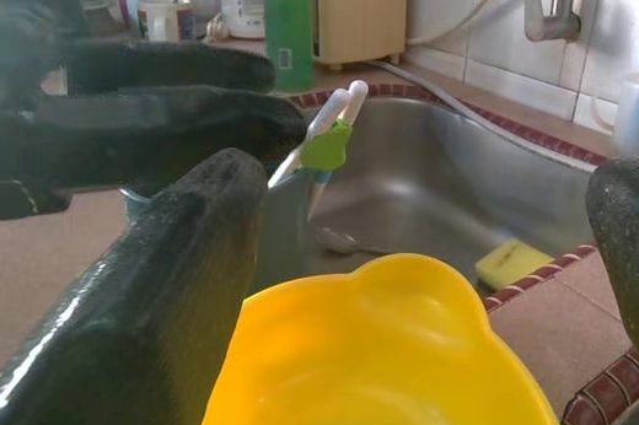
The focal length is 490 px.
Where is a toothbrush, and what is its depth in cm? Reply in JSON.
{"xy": [337, 105], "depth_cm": 20.0}
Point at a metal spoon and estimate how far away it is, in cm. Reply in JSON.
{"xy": [339, 243], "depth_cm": 60.1}
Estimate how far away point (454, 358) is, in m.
0.18
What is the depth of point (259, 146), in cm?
17.9
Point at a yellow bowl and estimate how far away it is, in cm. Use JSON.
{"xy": [381, 356], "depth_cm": 18.6}
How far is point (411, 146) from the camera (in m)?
0.70
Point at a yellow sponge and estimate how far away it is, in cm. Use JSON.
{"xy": [514, 259], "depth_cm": 54.8}
